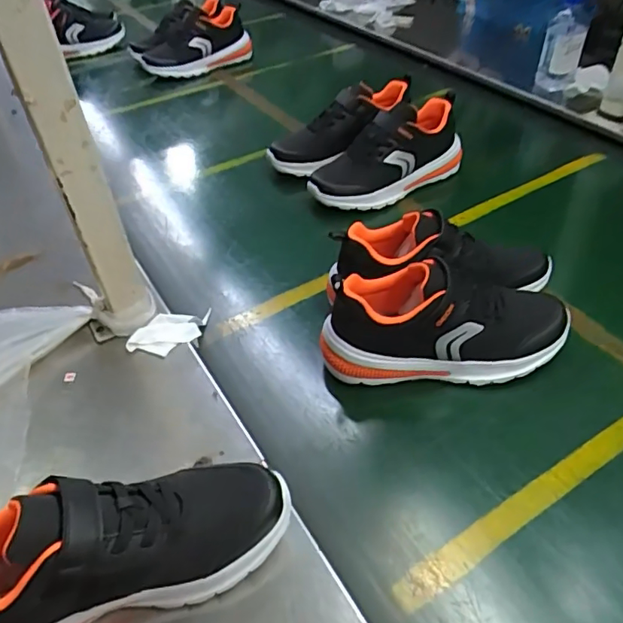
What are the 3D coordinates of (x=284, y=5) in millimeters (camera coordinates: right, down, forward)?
(-82, -909, 1613)

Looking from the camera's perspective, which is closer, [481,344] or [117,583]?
[117,583]

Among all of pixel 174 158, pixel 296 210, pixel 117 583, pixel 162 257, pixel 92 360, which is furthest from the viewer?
pixel 174 158

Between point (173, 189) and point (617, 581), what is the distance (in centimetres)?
81.6

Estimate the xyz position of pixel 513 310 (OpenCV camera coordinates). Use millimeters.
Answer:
(211, -1, 566)

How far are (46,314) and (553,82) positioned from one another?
3.256 feet

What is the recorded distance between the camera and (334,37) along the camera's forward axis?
4.954 feet

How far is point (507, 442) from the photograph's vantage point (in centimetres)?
52.2

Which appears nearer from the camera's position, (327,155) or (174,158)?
(327,155)

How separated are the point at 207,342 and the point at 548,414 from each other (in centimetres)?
37.1

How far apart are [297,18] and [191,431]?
1.47m

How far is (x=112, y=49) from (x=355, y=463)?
4.586ft

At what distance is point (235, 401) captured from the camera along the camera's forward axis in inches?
22.89

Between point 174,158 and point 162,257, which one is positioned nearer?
point 162,257

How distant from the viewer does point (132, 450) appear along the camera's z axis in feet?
1.73

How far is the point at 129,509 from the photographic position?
369mm

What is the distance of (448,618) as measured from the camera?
16.12 inches

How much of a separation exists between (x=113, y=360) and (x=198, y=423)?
0.14 metres

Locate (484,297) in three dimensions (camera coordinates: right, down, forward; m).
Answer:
(0.180, -0.014, 0.563)

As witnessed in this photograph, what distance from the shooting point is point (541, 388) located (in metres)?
0.55

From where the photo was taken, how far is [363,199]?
0.80 metres

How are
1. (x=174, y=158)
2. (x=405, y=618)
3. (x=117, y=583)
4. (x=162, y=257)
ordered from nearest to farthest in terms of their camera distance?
(x=117, y=583) < (x=405, y=618) < (x=162, y=257) < (x=174, y=158)

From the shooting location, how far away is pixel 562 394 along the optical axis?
1.774 feet
